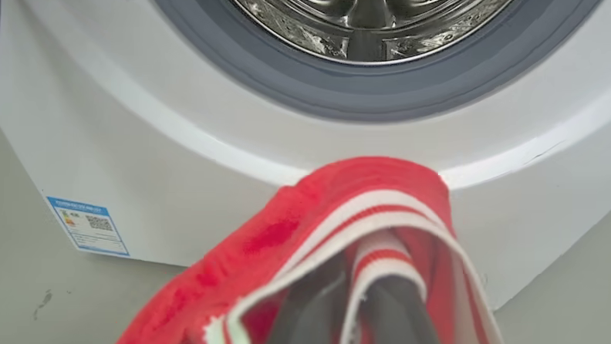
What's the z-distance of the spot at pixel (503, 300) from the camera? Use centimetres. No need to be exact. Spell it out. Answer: Fifty centimetres
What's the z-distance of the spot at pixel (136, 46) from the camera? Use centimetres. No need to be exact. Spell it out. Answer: Thirty-four centimetres
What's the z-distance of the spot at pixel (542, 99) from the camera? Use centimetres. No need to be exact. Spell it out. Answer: Thirty centimetres
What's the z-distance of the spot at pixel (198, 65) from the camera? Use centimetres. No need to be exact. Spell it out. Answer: Thirty-four centimetres
